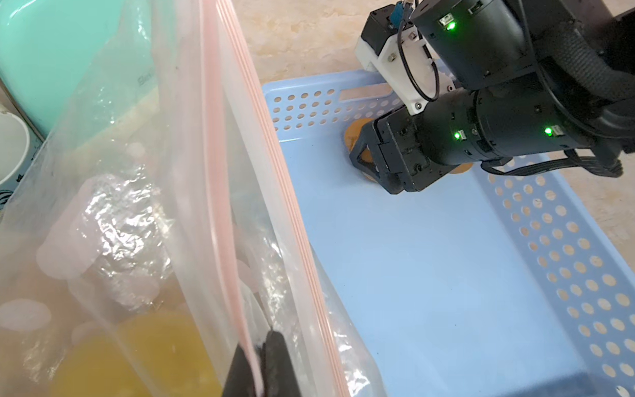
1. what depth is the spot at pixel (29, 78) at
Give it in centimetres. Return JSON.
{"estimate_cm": 23.0}
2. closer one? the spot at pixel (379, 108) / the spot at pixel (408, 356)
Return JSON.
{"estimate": "spot at pixel (408, 356)"}
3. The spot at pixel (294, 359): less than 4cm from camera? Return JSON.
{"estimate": false}
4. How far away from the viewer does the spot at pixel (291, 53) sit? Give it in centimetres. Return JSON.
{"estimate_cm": 47.8}
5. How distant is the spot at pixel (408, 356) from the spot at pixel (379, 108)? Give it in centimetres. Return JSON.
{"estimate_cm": 24.5}
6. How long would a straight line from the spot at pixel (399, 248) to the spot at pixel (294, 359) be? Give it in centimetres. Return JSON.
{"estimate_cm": 29.3}
